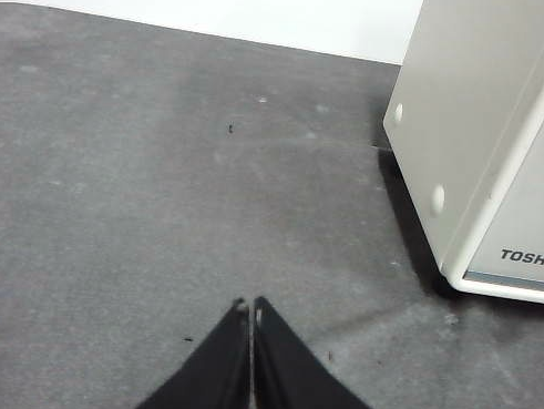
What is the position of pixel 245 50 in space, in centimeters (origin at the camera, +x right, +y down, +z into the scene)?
(-3.4, -19.8, 64.1)

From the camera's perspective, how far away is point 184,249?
310 mm

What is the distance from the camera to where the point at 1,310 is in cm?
24.9

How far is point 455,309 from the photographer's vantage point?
30.9 cm

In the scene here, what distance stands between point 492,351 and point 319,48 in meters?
0.491

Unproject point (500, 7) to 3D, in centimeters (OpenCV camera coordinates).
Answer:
(11.7, -10.1, 26.2)

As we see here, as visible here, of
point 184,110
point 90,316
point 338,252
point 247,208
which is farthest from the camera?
point 184,110

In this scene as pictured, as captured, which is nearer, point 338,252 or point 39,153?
point 338,252

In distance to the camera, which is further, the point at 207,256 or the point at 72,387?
the point at 207,256

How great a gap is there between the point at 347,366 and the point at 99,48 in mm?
461

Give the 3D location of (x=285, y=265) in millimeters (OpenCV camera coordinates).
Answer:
(8, 38, 315)

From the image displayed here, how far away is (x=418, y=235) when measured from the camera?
0.365 meters

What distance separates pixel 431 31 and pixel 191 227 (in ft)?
0.709

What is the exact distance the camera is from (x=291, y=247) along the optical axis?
0.329 metres

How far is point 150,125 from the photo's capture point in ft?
1.417

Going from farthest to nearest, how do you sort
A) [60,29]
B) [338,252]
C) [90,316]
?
[60,29]
[338,252]
[90,316]

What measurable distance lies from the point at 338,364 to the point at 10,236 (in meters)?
0.200

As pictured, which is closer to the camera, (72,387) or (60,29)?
(72,387)

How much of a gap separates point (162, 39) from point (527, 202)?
1.633 ft

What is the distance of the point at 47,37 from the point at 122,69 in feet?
0.378

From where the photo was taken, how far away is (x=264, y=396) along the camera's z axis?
0.095 m

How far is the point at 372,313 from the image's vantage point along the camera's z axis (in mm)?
294

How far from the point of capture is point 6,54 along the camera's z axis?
504mm
